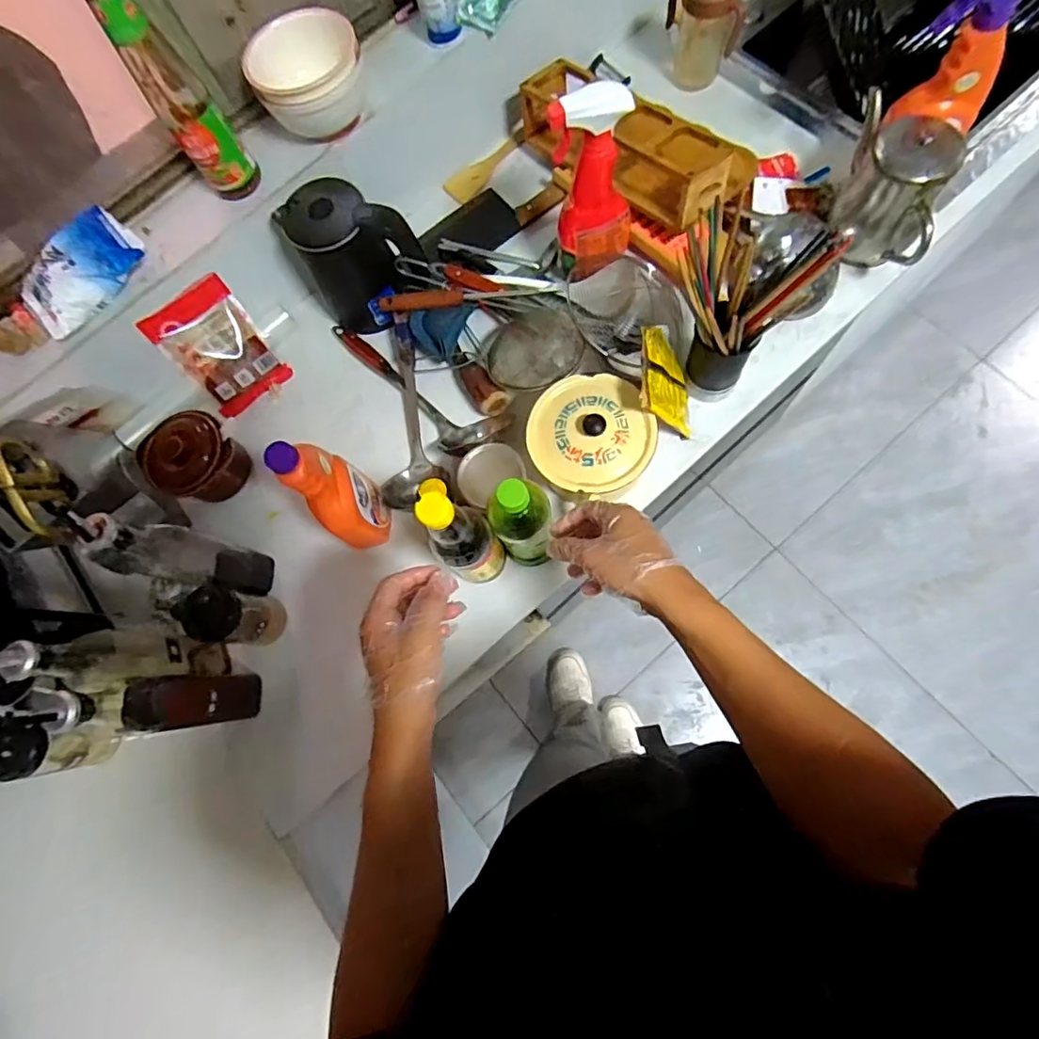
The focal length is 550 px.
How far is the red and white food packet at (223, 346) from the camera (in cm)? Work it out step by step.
Endpoints: (175, 297), (256, 402)
Physical span ≈ 18.5 cm
Span in the image = sqrt((256 - 175)^2 + (402 - 297)^2) = 133 px
Depth = focal length * physical span / span in the image = 550 * 18.5 / 133 = 76.5 cm
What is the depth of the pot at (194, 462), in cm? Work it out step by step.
Endpoints: (159, 423), (232, 497)
Physical span ≈ 14.1 cm
Span in the image = sqrt((232 - 159)^2 + (497 - 423)^2) = 104 px
Depth = focal length * physical span / span in the image = 550 * 14.1 / 104 = 74.6 cm
